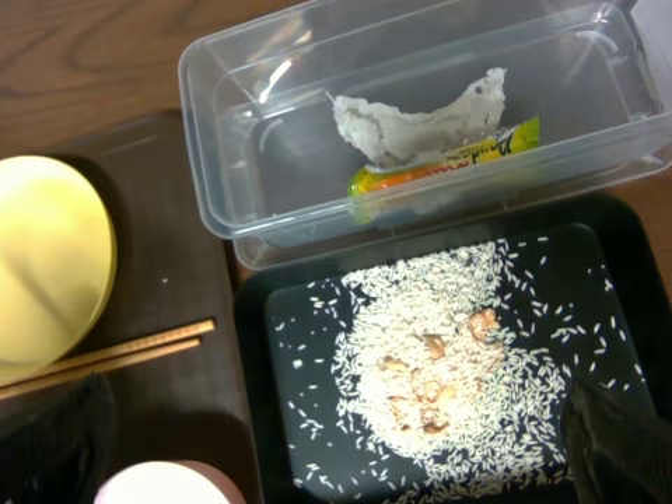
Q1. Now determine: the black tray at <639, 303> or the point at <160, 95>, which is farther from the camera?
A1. the point at <160, 95>

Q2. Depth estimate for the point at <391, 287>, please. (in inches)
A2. 13.2 inches

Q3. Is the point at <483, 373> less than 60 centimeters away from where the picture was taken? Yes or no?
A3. yes

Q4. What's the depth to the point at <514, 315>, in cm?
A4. 31.8 centimeters

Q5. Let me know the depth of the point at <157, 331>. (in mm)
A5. 358 millimeters

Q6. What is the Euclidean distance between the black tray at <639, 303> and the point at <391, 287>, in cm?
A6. 16.1 centimeters

